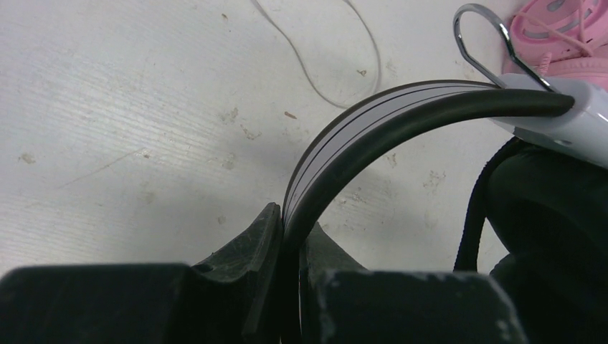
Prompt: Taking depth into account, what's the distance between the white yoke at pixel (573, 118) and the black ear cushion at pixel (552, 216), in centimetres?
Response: 4 cm

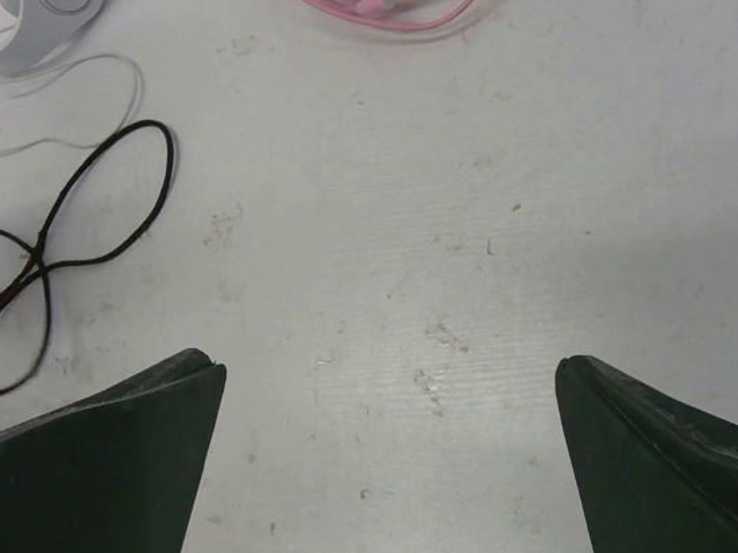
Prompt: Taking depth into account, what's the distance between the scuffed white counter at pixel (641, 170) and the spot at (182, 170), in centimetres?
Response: 31 cm

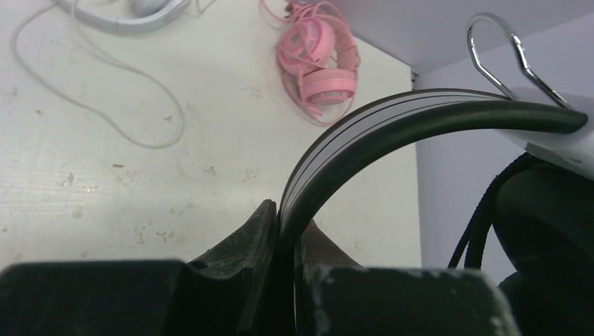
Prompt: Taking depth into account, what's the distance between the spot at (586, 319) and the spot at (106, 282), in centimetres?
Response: 15 cm

